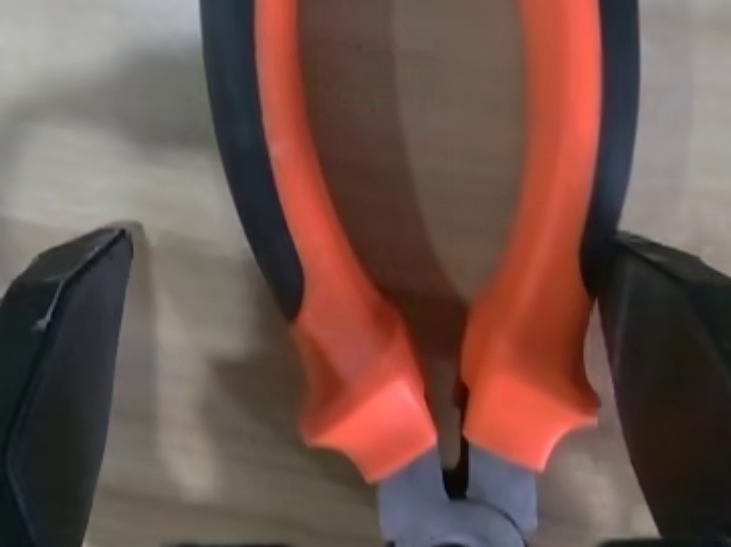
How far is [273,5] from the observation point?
0.348 ft

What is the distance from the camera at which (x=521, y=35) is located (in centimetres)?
12.5

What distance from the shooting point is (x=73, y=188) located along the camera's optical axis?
128mm

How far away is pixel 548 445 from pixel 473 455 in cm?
1.1

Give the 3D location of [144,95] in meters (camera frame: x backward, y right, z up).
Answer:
(-0.124, -0.035, 0.028)

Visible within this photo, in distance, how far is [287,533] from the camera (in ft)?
0.466

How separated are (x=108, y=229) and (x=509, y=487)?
74 mm

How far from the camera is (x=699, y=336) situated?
96 mm

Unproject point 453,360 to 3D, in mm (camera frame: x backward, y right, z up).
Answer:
(-139, 15, -14)

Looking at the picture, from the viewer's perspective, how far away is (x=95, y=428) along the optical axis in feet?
0.344

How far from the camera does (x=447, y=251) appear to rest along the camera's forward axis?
0.134 m

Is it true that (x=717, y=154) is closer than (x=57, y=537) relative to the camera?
No

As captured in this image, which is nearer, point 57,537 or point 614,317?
point 57,537

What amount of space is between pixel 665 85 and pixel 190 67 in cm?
7.4

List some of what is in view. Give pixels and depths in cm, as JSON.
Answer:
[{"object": "pliers", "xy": [530, 336], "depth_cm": 11.7}]

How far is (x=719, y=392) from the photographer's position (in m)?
0.090
